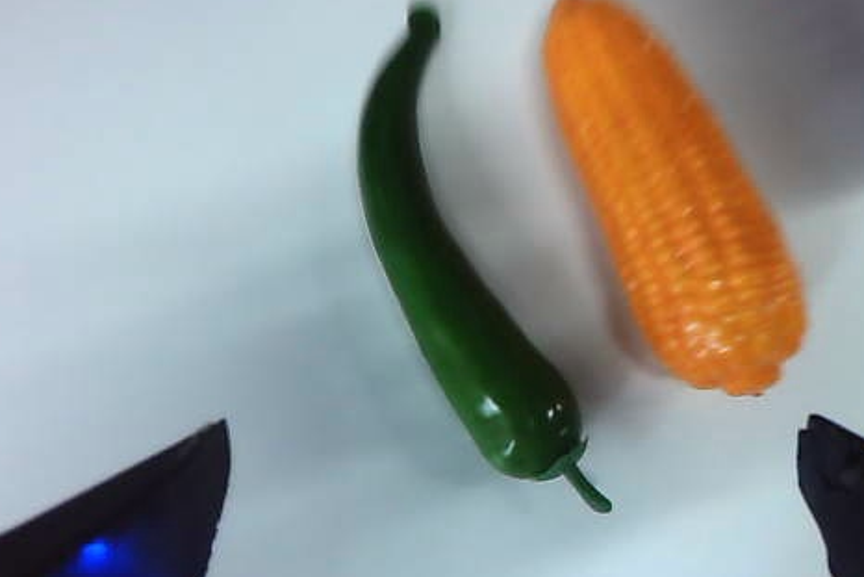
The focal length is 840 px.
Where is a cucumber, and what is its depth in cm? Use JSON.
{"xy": [451, 279], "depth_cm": 23.9}
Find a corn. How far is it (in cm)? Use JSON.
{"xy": [672, 193], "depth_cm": 22.3}
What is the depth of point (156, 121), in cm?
28.9
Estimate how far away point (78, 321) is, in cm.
27.5
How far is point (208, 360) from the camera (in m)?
0.273
